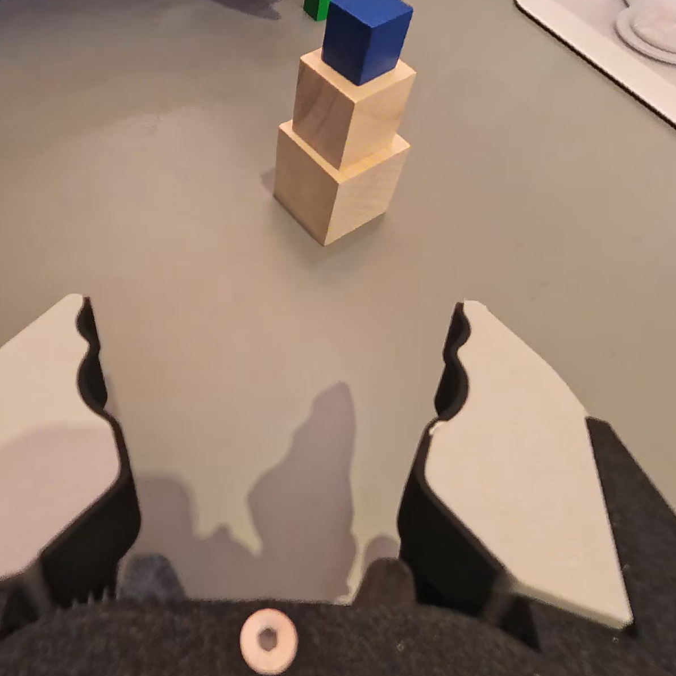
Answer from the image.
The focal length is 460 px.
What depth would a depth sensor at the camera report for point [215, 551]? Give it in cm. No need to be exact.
19 centimeters.
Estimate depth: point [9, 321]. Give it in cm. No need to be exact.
21 centimeters.
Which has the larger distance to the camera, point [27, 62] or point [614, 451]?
Point [27, 62].
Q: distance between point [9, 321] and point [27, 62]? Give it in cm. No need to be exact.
22 centimeters.
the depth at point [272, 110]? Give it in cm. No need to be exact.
32 centimeters.
